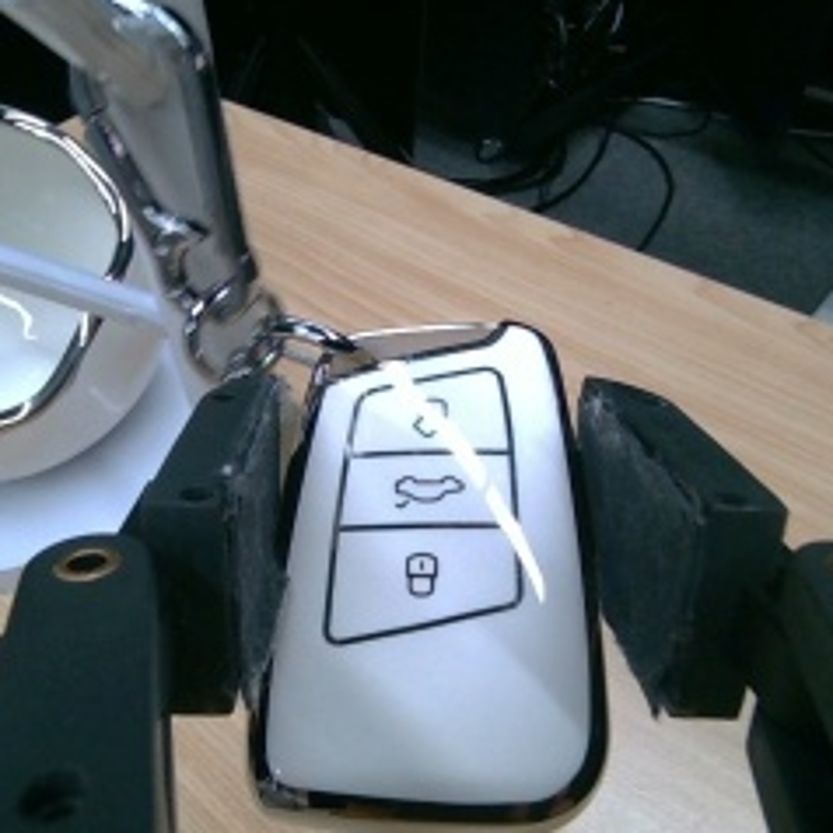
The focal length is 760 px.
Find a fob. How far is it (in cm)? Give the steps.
Position in the image: (432, 694)
Edge pixels: (288, 572), (589, 572)
Apparent span = 589 - 288 = 301 px
Actual span: about 3.7 cm
Depth = focal length * actual span / apparent span = 760 * 3.7 / 301 = 9.3 cm
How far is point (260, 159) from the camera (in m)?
0.452
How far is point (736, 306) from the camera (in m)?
0.343
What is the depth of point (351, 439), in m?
0.111
